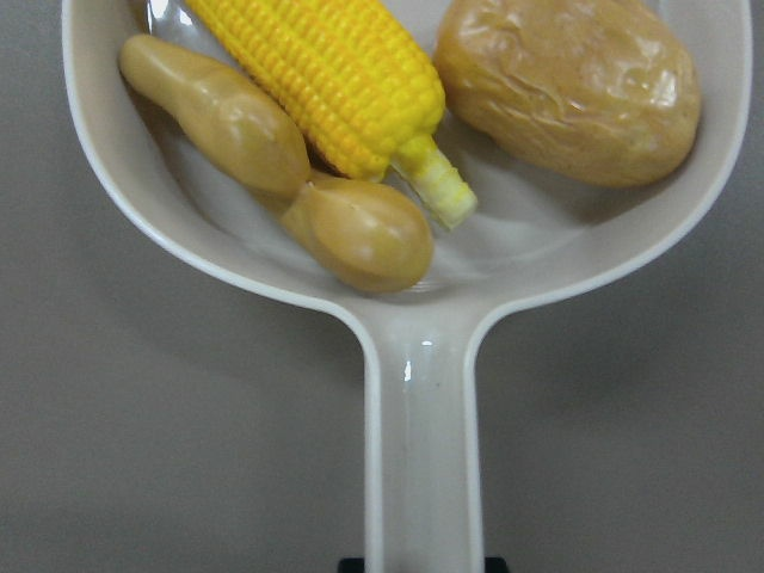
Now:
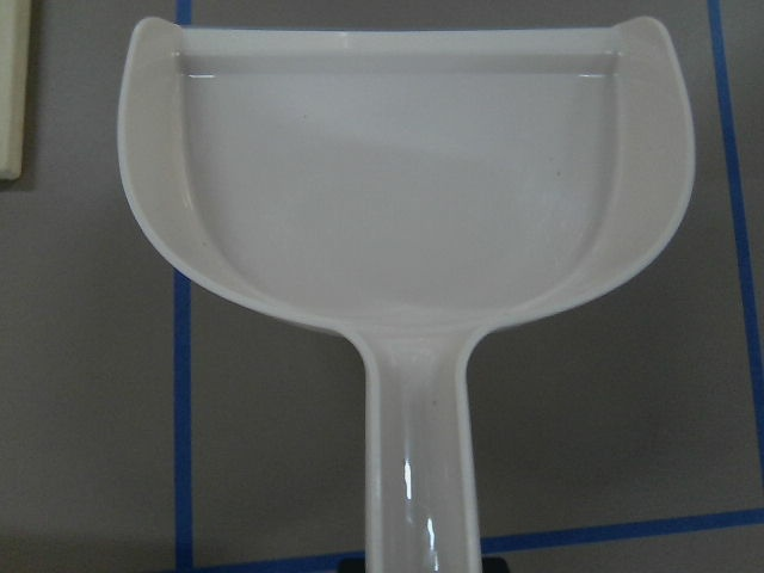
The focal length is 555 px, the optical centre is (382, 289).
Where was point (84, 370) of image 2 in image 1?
out of view
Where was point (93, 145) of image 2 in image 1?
out of view
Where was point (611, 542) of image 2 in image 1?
out of view
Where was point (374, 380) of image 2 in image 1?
moved
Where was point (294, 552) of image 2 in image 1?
out of view
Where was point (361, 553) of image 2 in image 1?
out of view
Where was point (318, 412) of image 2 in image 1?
[62, 510]
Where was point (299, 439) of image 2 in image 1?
[20, 543]
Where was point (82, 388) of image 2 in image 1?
out of view
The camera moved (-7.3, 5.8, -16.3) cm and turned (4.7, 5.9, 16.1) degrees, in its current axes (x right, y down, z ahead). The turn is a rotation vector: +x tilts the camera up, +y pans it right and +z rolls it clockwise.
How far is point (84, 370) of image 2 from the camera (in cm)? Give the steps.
Match in image 1: out of view, so can't triangulate
Estimated depth ≈ 34.1 cm
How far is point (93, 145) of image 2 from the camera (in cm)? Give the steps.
Match in image 1: out of view, so can't triangulate
Estimated depth ≈ 35.6 cm
